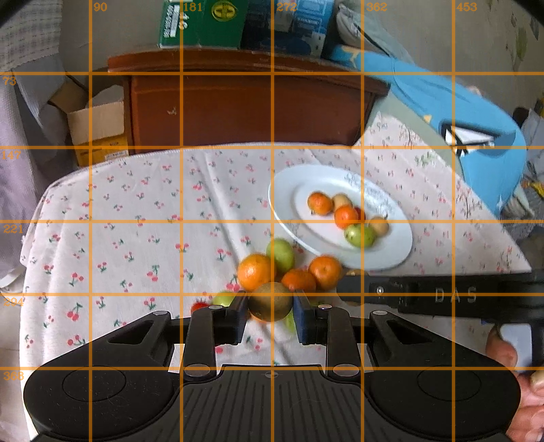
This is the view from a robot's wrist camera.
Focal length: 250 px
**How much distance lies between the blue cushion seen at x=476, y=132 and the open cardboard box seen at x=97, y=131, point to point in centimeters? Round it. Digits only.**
67

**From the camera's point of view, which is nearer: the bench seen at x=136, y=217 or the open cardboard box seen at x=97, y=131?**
bench

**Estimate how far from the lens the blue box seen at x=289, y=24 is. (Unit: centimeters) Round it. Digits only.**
45

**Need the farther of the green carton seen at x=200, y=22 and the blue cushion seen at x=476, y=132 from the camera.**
blue cushion

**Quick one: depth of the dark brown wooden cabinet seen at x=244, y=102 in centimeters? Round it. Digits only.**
36

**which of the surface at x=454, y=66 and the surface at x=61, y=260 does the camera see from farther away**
surface at x=454, y=66

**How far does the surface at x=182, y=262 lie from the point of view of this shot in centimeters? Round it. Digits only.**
24

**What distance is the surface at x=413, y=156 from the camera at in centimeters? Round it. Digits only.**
39

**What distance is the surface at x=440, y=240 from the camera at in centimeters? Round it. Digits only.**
34

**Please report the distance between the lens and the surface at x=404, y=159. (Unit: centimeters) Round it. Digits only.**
41

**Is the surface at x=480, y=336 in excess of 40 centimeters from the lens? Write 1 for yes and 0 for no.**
0

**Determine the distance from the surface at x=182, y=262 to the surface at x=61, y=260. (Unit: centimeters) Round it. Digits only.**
14

